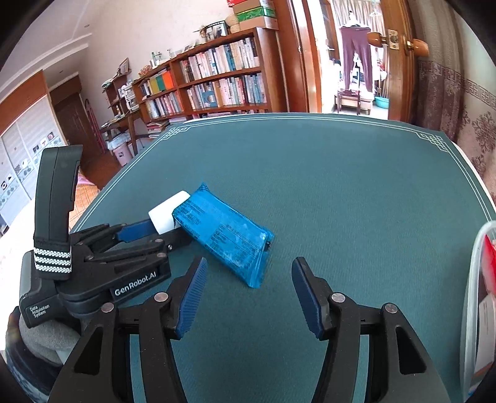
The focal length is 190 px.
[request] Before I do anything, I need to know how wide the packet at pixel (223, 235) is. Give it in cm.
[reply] around 4.2 centimeters
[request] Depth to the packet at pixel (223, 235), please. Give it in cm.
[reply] around 15.6 centimeters
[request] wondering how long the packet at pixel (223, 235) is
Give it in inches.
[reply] around 3.7 inches
